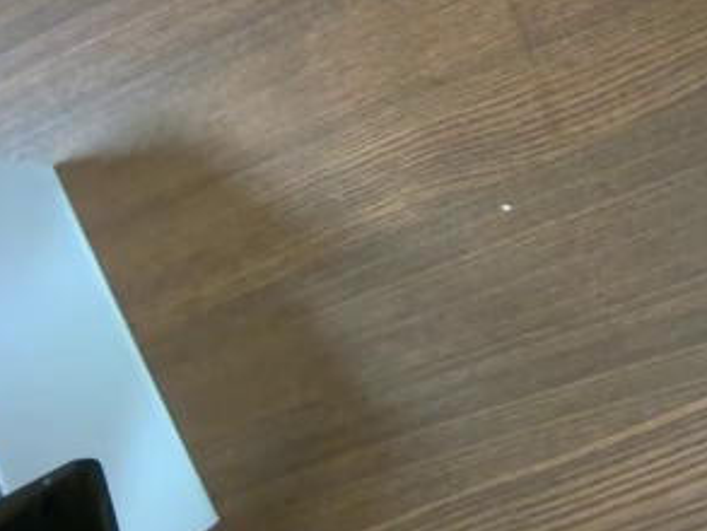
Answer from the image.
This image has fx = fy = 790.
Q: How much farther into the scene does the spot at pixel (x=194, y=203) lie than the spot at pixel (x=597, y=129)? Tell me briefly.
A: Something like 5.6cm.
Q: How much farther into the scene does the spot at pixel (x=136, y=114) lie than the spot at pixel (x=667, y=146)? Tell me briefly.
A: Something like 7.2cm.
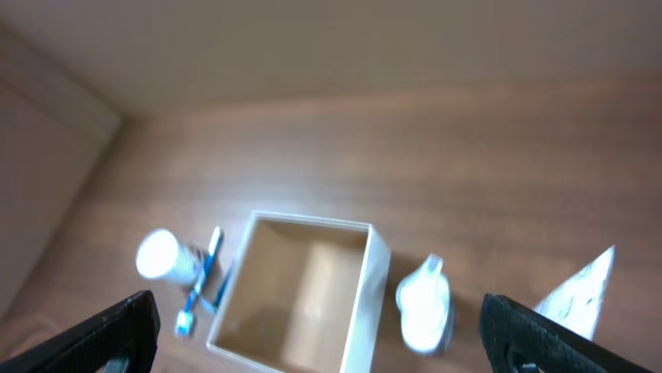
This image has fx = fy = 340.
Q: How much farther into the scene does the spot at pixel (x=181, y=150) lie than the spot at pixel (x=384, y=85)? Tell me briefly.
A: Something like 18.0cm.
